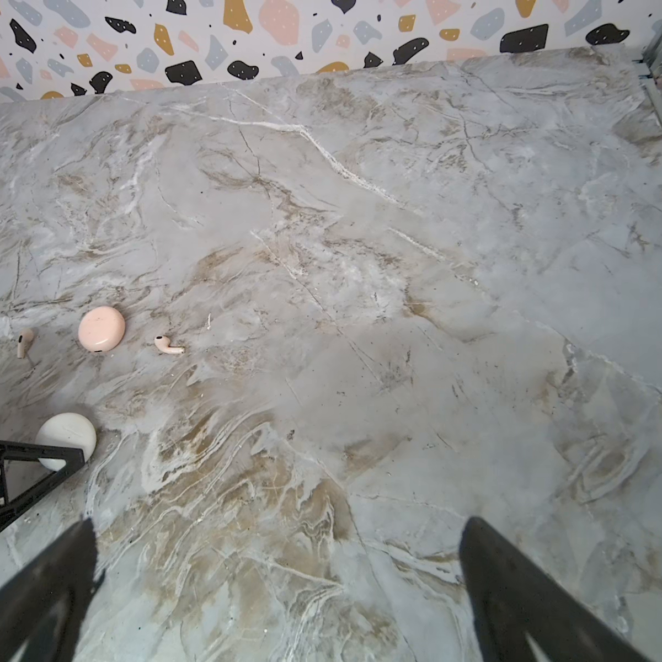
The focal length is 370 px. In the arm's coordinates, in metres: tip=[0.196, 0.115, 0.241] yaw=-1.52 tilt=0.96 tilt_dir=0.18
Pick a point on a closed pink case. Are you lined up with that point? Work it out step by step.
Closed pink case: at (100, 329)
Where the gripper would land, going straight down: (327, 536)
Gap right in the image ≈ -0.227 m
Gap up in the image ≈ 0.186 m
Image right, in the arm's axes = (cos(yaw), sin(yaw)) = (cos(-1.52), sin(-1.52)) = (0.051, -0.999)
Image up, in the arm's axes = (-sin(yaw), cos(yaw)) = (0.999, 0.051)
Move = gap right · image right + gap up · image up = -0.227 · (0.051, -0.999) + 0.186 · (0.999, 0.051) = (0.174, 0.236) m
Goal = tip + move = (0.196, 0.115) + (0.174, 0.236) = (0.370, 0.351) m
Length of the move = √(0.174² + 0.236²) = 0.293 m
Lined up (within 0.02 m)? 0.293 ≥ 0.02, so no
